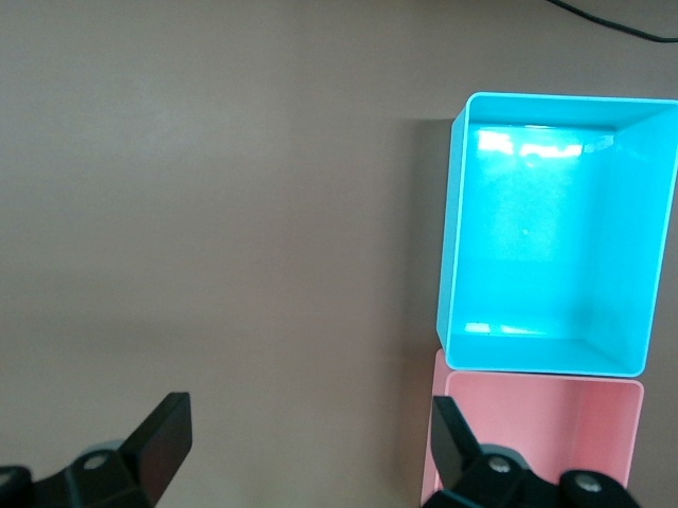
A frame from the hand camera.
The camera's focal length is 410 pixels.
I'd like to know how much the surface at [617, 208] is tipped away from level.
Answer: roughly 88 degrees
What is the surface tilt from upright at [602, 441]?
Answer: roughly 4 degrees
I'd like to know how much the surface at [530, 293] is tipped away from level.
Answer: roughly 1 degree
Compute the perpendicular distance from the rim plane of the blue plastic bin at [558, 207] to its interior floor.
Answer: roughly 10.4 cm
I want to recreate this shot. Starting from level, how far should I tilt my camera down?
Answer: roughly 82 degrees
